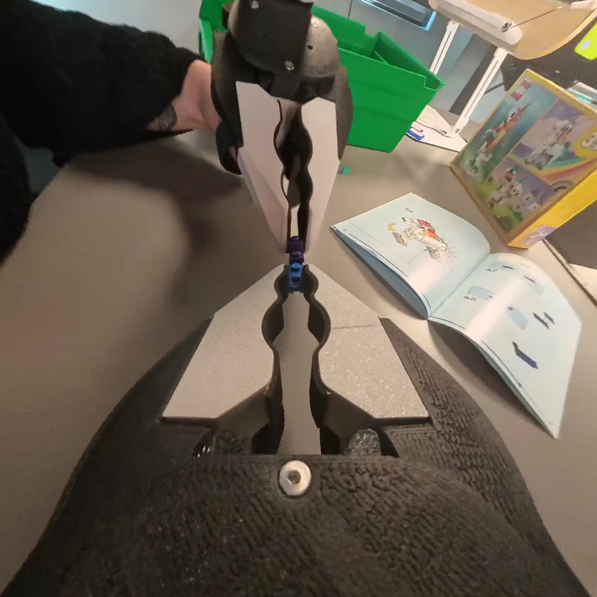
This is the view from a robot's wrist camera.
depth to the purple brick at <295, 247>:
6.3 inches
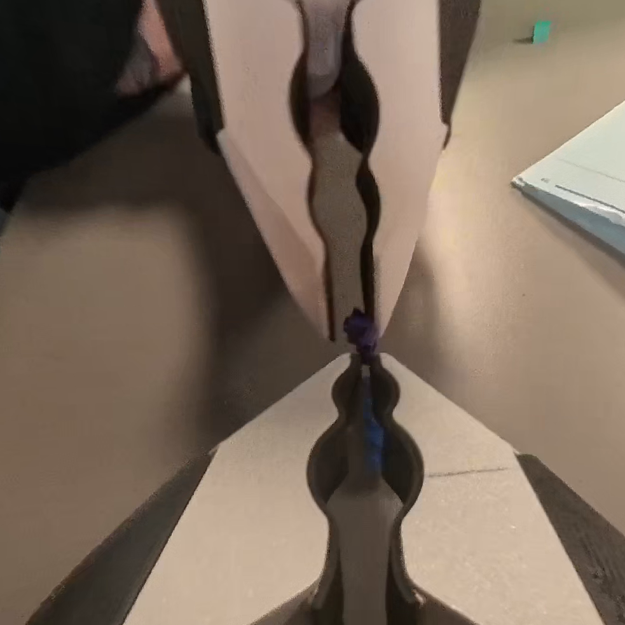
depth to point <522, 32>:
12.2 inches
